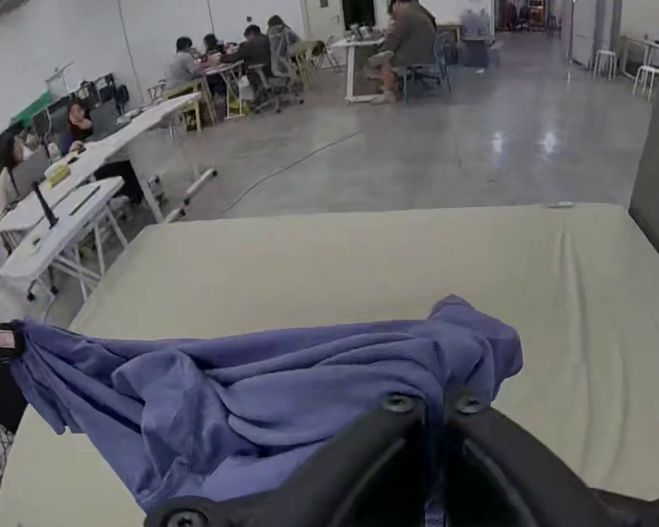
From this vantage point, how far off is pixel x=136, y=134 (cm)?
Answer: 196.6 cm.
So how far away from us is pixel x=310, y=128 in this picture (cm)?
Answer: 352.0 cm.
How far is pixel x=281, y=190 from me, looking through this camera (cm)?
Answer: 250.9 cm.
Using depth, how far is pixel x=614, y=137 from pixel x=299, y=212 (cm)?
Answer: 287.4 cm.
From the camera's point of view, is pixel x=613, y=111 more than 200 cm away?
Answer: Yes.
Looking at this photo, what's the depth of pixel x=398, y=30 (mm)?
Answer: 3002 mm.
